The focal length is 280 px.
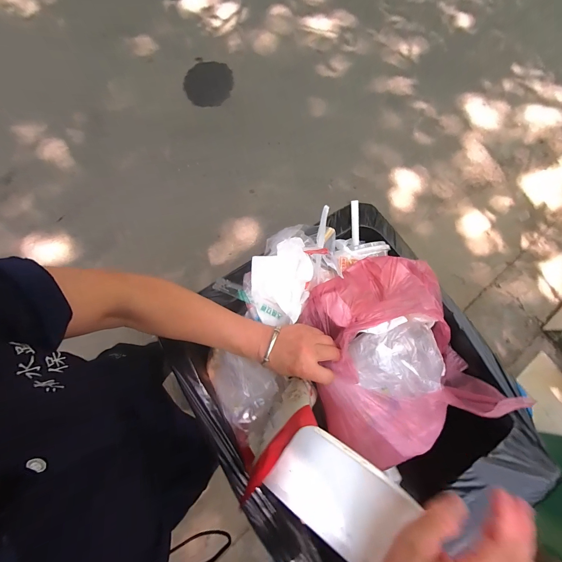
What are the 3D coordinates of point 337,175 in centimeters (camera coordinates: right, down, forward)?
(28.3, -52.6, 139.5)

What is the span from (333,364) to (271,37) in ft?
6.742

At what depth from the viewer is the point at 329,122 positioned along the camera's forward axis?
1551 mm

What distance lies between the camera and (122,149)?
145.6 centimetres

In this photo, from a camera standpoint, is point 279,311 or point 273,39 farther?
point 273,39

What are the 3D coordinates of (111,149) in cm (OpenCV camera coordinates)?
(-88.2, -68.6, 144.8)

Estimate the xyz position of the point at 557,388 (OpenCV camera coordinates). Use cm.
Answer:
(112.9, 43.8, 113.7)

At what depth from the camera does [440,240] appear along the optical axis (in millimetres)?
1387

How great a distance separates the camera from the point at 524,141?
1.525m

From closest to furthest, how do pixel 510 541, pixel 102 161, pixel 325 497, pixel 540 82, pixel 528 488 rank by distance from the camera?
pixel 510 541
pixel 325 497
pixel 528 488
pixel 102 161
pixel 540 82

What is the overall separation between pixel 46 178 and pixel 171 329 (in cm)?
166.1

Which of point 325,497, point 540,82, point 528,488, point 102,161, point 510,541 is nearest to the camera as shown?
point 510,541

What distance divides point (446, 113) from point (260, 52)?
117.5 cm

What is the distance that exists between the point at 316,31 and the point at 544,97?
1.377 m

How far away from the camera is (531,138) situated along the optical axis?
1523mm

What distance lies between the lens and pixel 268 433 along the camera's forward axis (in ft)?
1.245

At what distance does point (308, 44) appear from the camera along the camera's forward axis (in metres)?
1.630

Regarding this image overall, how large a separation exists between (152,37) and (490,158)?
79.85 inches

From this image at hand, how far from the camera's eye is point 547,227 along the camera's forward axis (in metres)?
1.379

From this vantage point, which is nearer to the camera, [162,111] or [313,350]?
[313,350]

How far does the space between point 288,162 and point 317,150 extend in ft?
0.564

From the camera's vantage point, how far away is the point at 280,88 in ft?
5.105

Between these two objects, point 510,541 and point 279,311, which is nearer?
point 510,541
